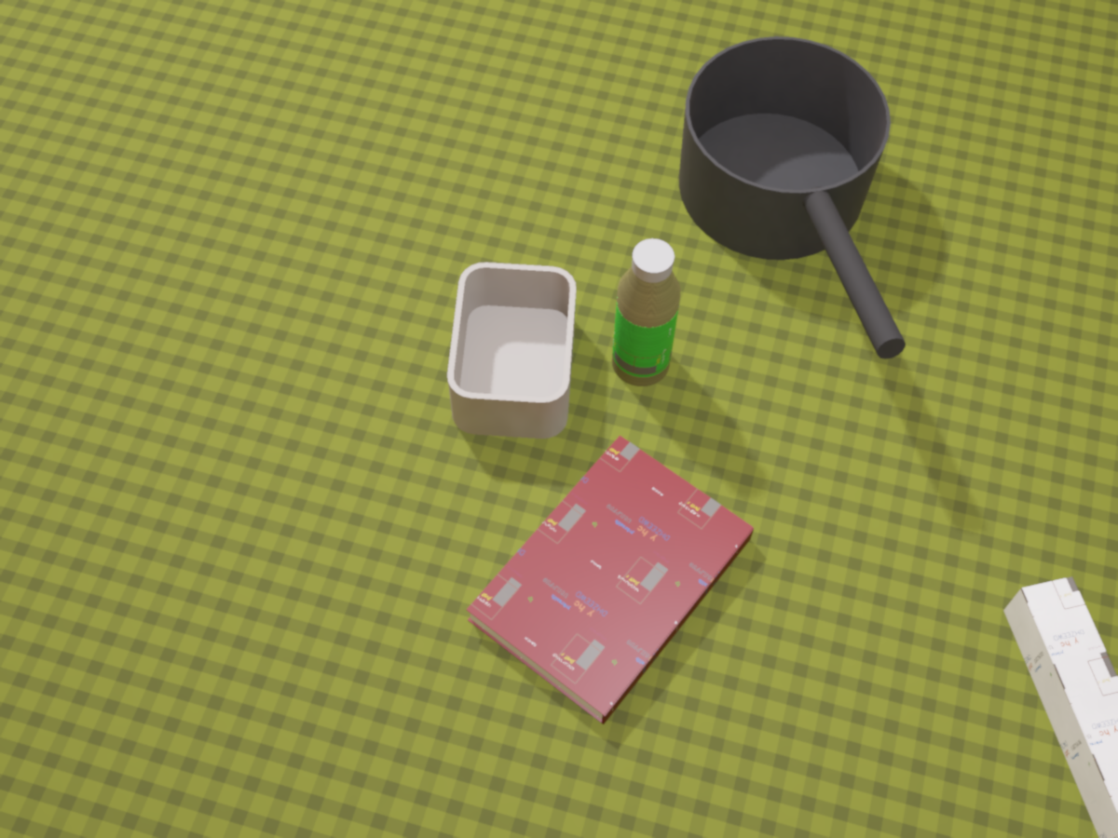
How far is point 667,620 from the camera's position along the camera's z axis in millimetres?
1009

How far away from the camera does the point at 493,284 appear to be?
1137 millimetres

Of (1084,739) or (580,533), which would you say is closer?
(1084,739)

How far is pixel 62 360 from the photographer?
1136 millimetres

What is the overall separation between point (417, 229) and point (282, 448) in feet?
0.776

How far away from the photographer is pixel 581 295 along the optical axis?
117.4 centimetres

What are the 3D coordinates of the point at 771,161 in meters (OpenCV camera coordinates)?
(0.191, -0.231, 1.242)

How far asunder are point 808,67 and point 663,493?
419 mm

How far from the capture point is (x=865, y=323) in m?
1.029

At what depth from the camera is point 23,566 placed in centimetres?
104.7

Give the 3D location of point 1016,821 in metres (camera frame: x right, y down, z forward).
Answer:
(0.318, 0.280, 0.962)

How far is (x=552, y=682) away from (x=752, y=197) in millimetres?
422

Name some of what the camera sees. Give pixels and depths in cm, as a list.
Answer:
- pot (789,143): 125.2 cm
- bin (512,350): 114.2 cm

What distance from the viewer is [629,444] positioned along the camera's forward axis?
108.0cm

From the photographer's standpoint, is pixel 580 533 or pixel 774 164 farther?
pixel 774 164

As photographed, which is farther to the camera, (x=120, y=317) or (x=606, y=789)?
(x=120, y=317)

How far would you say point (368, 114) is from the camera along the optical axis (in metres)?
1.269

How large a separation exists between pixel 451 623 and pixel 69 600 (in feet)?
0.938
